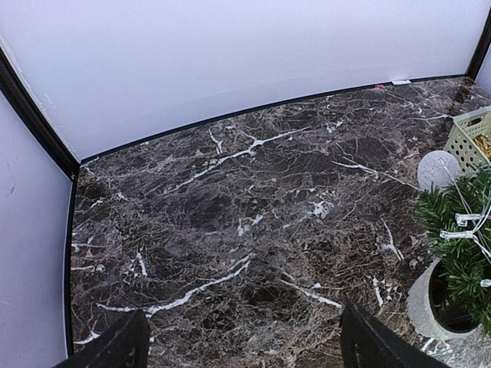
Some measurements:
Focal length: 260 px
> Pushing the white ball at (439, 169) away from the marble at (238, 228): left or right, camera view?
Right.
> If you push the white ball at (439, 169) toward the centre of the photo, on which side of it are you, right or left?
Right.
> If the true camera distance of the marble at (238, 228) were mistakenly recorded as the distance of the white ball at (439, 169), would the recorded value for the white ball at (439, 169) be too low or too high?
Too high.
